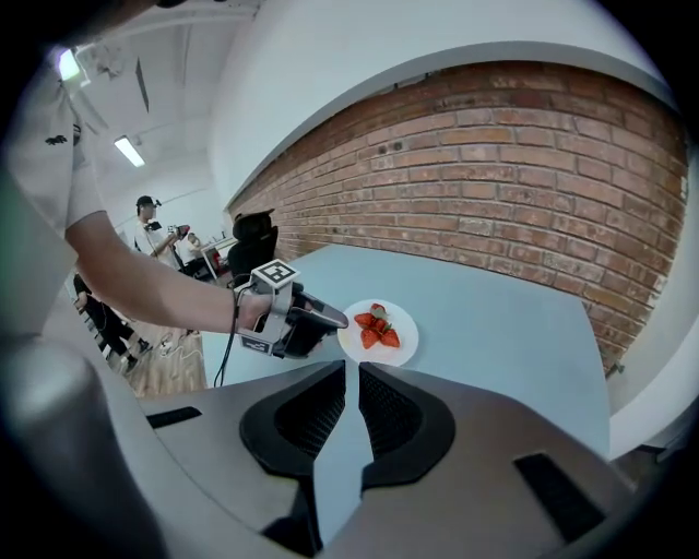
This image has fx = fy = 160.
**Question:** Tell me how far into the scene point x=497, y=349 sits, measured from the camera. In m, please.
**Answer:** 0.241

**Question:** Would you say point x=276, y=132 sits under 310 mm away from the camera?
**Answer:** No

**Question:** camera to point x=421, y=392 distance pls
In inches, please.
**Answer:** 2.6

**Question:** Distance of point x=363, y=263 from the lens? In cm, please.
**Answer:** 68.0

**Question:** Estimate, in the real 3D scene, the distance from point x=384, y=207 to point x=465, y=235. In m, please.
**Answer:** 0.343

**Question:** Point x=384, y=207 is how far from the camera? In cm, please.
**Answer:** 66.9

